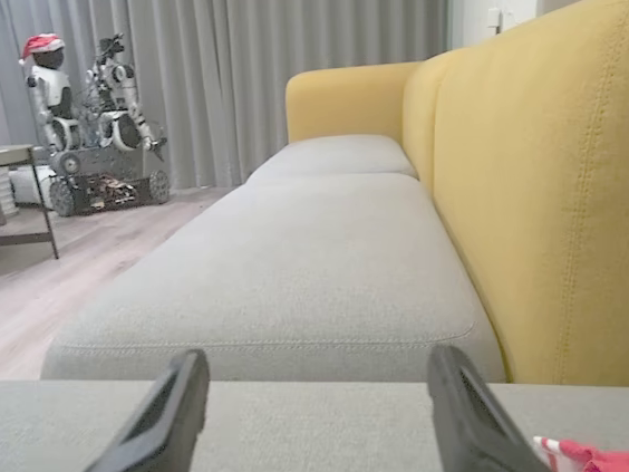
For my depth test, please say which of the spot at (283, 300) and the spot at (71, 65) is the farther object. the spot at (71, 65)
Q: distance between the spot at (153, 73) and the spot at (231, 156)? 0.72 metres
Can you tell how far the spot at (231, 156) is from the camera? 3.89 metres
